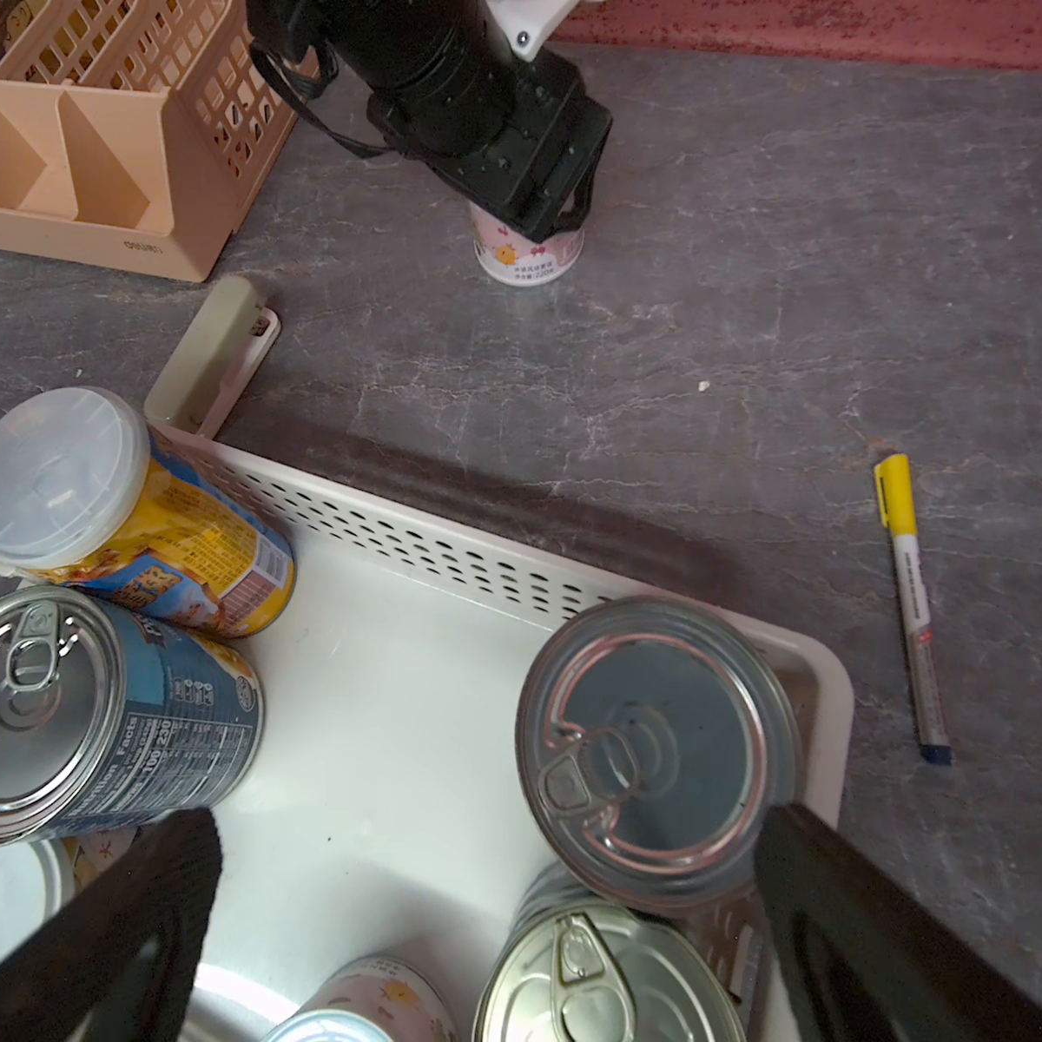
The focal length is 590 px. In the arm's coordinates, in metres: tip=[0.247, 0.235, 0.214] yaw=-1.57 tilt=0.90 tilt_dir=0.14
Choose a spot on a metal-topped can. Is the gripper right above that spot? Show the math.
Metal-topped can: pixel (658, 735)
Going straight down, the gripper lands at: (529, 822)
Gap right in the picture: about 0.041 m
Gap up in the picture: about 0.024 m
Picture right, in the arm's axes = (cos(yaw), sin(yaw)) = (cos(-1.57), sin(-1.57)) = (0.001, -1.000)
Picture up, in the arm's axes = (-sin(yaw), cos(yaw)) = (1.000, 0.001)
Move = gap right * picture right + gap up * picture up = 0.041 * (0.001, -1.000) + 0.024 * (1.000, 0.001) = (0.024, -0.041) m
Goal = tip + move = (0.247, 0.235) + (0.024, -0.041) = (0.271, 0.194) m
Length of the move = sqrt(0.024^2 + (-0.041)^2) = 0.048 m
Lined up (within 0.02 m)? 0.048 >= 0.02, so no
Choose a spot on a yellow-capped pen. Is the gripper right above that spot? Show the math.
Yellow-capped pen: pixel (896, 501)
Going straight down, the gripper lands at: (529, 822)
Gap right in the picture: about 0.182 m
Gap up in the picture: about 0.137 m
Picture right, in the arm's axes = (cos(yaw), sin(yaw)) = (cos(-1.57), sin(-1.57)) = (0.001, -1.000)
Picture up, in the arm's axes = (-sin(yaw), cos(yaw)) = (1.000, 0.001)
Move = gap right * picture right + gap up * picture up = 0.182 * (0.001, -1.000) + 0.137 * (1.000, 0.001) = (0.137, -0.182) m
Goal = tip + move = (0.247, 0.235) + (0.137, -0.182) = (0.384, 0.053) m
Length of the move = sqrt(0.137^2 + (-0.182)^2) = 0.228 m
Lined up (within 0.02 m)? 0.228 >= 0.02, so no
